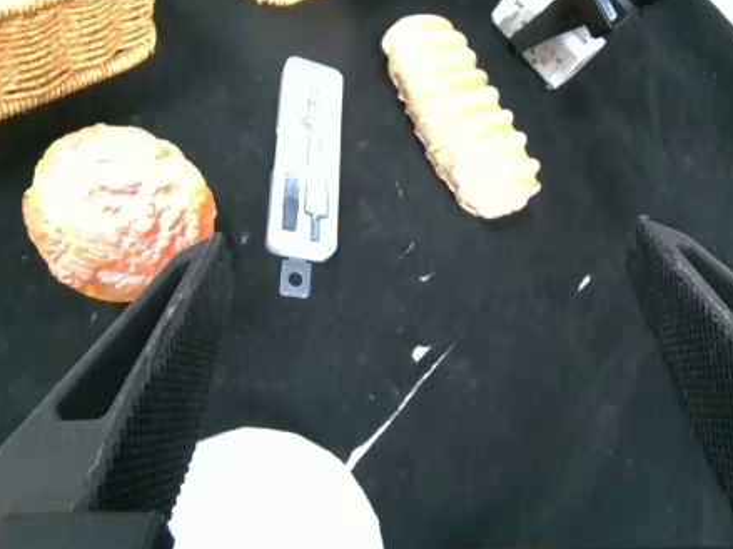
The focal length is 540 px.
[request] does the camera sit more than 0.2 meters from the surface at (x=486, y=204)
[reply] Yep
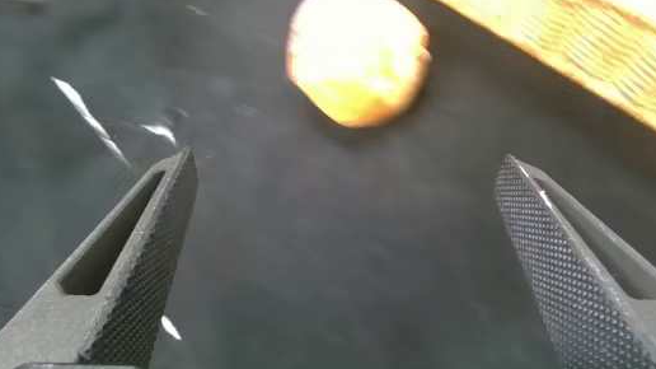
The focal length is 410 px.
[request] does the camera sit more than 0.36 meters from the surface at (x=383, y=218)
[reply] Nope
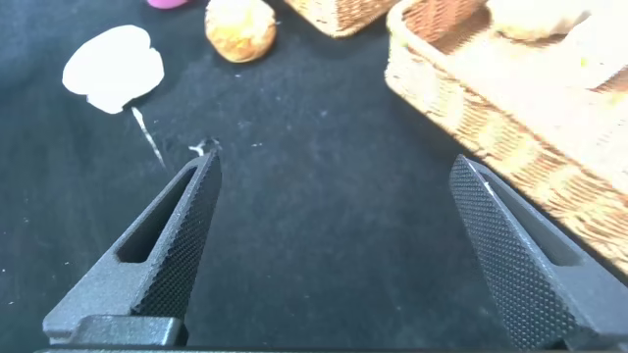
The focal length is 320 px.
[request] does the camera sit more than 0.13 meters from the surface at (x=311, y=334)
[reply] Yep
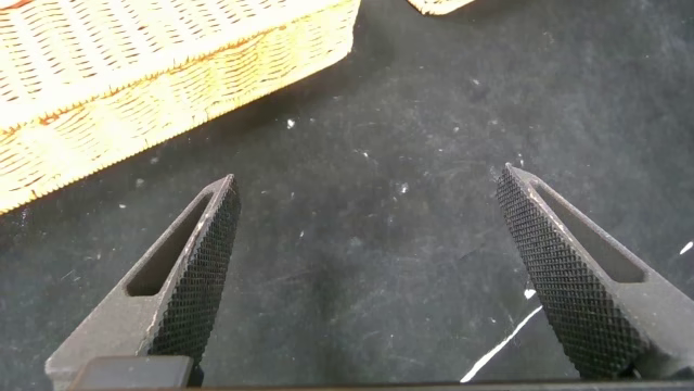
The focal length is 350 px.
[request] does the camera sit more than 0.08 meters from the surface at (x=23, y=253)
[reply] Yep
